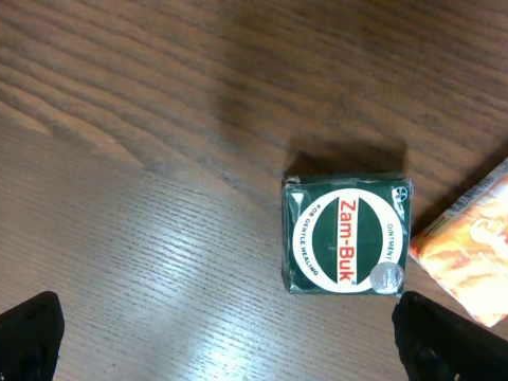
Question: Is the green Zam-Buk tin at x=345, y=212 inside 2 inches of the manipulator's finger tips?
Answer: no

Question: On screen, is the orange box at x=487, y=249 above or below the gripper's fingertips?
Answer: above

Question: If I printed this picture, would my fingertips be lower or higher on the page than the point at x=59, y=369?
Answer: higher

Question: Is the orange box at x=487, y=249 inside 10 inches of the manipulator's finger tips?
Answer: yes

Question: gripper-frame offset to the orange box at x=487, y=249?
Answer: right by 5.1 inches, down by 1.0 inches and forward by 2.6 inches

